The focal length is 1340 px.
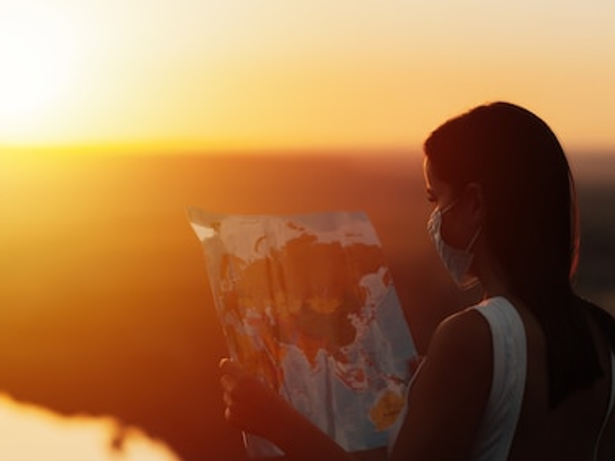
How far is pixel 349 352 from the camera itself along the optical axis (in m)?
2.74

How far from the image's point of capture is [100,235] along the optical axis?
71.2 feet

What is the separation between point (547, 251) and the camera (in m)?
2.45

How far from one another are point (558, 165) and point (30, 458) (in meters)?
9.55

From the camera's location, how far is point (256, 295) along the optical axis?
269cm

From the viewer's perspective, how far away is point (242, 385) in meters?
2.50

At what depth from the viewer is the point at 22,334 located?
789 inches

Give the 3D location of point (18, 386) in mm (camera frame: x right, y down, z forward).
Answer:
(-3473, 1889, 16379)

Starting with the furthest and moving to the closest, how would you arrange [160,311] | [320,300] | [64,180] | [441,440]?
[160,311] > [64,180] > [320,300] > [441,440]

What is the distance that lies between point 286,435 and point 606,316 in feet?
2.34

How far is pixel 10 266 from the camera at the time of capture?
18.4 metres

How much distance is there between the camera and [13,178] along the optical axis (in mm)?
16911

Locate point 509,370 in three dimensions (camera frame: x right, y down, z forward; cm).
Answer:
(36, 25, 237)

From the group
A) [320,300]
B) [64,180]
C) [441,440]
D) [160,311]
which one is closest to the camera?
[441,440]

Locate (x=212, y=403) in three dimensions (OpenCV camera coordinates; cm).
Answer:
(-200, 365, 2847)

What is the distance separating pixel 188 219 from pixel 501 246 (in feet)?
2.01

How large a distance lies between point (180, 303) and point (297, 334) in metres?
22.8

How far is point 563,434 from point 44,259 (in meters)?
18.3

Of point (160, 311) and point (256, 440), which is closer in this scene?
point (256, 440)

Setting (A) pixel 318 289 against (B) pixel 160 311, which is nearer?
(A) pixel 318 289

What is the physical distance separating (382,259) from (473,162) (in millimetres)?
419

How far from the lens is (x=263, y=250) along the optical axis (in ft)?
8.83

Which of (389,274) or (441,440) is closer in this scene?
(441,440)
